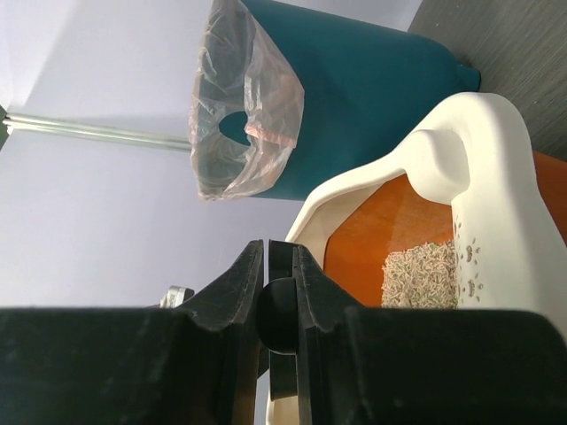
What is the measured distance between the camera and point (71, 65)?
0.76 meters

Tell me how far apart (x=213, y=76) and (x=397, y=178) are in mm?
174

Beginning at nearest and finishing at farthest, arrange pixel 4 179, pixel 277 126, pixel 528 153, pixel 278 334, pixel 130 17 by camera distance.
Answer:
pixel 278 334 → pixel 528 153 → pixel 277 126 → pixel 130 17 → pixel 4 179

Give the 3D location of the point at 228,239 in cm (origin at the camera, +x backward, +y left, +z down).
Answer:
(-90.4, 14.7, 7.1)

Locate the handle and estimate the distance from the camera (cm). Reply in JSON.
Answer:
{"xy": [280, 315], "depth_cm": 10.4}

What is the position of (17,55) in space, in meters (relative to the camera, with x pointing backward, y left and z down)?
(-0.747, 0.581, -0.341)

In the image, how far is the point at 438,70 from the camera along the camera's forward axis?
0.34 metres

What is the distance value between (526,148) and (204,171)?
0.841 ft

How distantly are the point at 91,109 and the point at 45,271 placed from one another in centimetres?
41.9

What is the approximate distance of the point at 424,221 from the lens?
0.34 m

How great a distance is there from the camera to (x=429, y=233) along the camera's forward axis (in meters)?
0.37

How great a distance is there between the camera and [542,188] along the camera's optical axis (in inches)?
6.84

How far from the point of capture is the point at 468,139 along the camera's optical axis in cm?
17.0

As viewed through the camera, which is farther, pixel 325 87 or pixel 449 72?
pixel 449 72

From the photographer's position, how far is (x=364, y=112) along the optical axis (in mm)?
325

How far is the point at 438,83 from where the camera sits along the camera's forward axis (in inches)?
13.36

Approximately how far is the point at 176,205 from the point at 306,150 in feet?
2.19

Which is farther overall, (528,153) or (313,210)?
(313,210)
